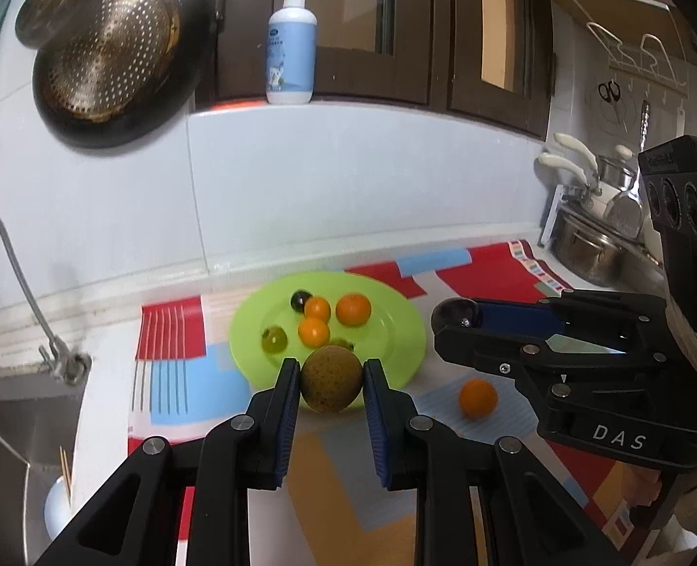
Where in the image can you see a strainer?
(112,60)

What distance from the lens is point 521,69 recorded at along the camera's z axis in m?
0.461

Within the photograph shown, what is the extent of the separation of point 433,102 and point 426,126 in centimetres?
10.1

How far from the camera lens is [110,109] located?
0.608ft

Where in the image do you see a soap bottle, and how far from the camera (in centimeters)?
(291, 45), 26.2 centimeters

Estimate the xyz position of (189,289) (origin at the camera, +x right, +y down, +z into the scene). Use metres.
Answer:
(-0.211, 0.008, 0.356)

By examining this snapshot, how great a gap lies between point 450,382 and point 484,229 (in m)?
0.363

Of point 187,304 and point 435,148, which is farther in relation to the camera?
point 435,148

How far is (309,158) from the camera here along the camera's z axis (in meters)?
0.349

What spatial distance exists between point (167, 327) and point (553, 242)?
802mm

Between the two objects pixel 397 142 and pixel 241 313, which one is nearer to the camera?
pixel 241 313

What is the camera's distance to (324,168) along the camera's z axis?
1.196ft

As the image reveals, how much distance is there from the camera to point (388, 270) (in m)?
0.452

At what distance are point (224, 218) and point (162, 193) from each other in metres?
0.087

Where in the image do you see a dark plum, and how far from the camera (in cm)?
[301,301], 35.0 cm

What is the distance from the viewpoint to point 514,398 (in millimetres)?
274

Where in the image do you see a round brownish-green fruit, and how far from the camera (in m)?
(332, 385), 0.107 m

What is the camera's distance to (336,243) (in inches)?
16.99

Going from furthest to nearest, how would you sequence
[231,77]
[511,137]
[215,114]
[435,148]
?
1. [511,137]
2. [435,148]
3. [231,77]
4. [215,114]

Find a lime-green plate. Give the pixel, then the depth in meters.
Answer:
(398, 336), 0.334 meters

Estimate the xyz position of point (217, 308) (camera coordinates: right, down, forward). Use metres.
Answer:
(-0.168, 0.033, 0.355)

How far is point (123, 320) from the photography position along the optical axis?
0.329 metres
